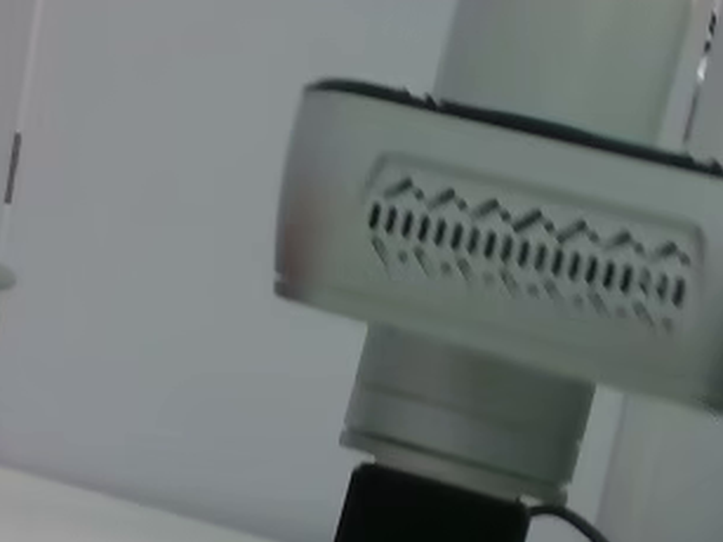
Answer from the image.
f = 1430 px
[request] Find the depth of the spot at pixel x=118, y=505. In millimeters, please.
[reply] It's 850 mm away.
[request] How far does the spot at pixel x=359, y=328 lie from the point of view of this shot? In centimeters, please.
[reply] Somewhere near 85 cm.
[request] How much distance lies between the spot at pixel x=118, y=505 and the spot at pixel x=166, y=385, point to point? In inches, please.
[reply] My estimate is 3 in.
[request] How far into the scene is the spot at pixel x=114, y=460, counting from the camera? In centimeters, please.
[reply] About 88 cm.
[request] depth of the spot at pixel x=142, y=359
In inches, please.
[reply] About 34 in.
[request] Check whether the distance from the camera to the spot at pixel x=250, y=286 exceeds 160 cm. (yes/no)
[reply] no
